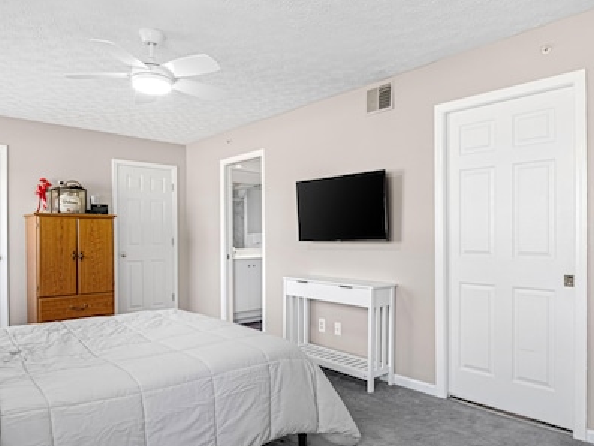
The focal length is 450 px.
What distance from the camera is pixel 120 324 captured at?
300 centimetres

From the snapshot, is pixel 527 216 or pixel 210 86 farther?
pixel 210 86

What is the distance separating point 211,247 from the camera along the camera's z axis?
5.74 metres

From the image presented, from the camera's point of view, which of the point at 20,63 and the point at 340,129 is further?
the point at 340,129

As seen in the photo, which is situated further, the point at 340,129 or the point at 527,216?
the point at 340,129

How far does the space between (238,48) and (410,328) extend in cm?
247

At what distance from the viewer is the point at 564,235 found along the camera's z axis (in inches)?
110

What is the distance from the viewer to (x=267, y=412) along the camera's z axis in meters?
2.24

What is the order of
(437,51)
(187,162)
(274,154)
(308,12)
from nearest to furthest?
1. (308,12)
2. (437,51)
3. (274,154)
4. (187,162)

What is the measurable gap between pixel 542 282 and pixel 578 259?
11.1 inches

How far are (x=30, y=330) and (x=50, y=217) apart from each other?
202 cm

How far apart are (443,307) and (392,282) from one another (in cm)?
49

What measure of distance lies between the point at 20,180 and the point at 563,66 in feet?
16.7

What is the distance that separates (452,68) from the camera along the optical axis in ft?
11.0

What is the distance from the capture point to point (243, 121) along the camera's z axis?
5.08 m

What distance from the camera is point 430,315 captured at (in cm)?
342

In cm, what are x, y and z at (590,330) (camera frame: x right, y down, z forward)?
(173, 63, 263)

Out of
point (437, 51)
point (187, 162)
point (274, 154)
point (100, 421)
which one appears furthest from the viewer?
point (187, 162)

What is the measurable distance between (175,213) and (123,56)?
3.47 meters

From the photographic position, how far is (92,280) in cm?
477

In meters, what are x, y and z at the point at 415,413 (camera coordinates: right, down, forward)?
(0.81, 1.32, 3.04)

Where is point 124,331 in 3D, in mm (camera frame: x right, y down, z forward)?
(-1095, 692, 2815)

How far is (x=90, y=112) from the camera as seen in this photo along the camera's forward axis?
15.2 feet
